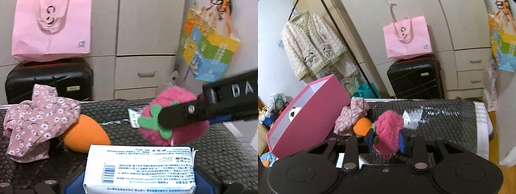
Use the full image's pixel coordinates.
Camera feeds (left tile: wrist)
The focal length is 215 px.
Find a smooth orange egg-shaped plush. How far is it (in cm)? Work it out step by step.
Location: (85, 133)
Edge pixels: (75, 151), (99, 124)
Apparent size = √((99 - 75)² + (151 - 124)²) = 36 px
Real size ≈ 3.8 cm
Depth = focal length · real size / apparent size = 215 · 3.8 / 36 = 22.7 cm
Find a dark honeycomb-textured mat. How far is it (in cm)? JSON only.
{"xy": [221, 156], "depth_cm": 25.1}
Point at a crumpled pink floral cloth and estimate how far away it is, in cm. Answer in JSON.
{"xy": [40, 122], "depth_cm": 19.6}
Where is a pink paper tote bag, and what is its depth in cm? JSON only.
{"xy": [52, 27], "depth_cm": 72.7}
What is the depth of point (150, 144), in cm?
25.5
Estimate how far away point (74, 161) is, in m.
0.221
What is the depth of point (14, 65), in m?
0.856
